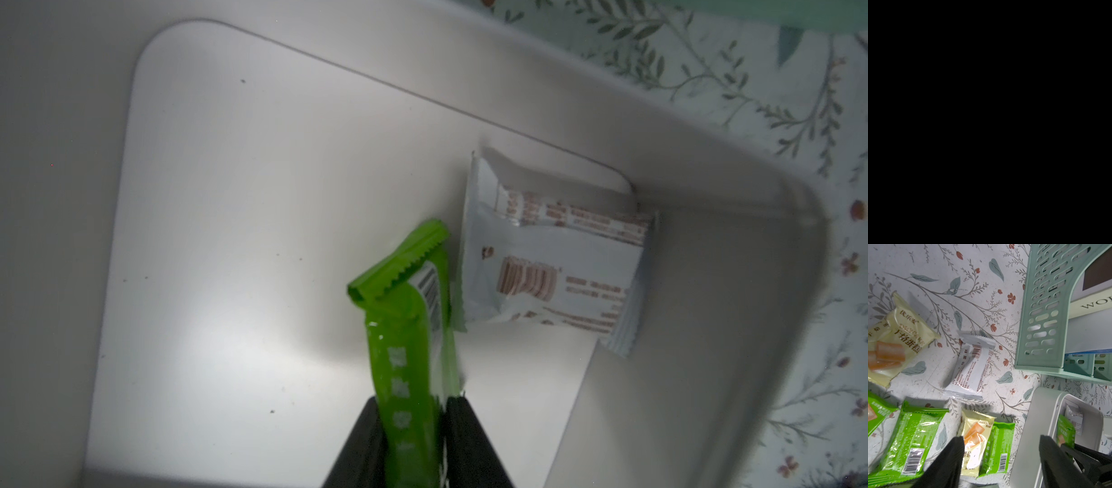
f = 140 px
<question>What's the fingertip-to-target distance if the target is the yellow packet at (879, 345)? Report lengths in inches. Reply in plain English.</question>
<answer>5.4 inches in a straight line.</answer>
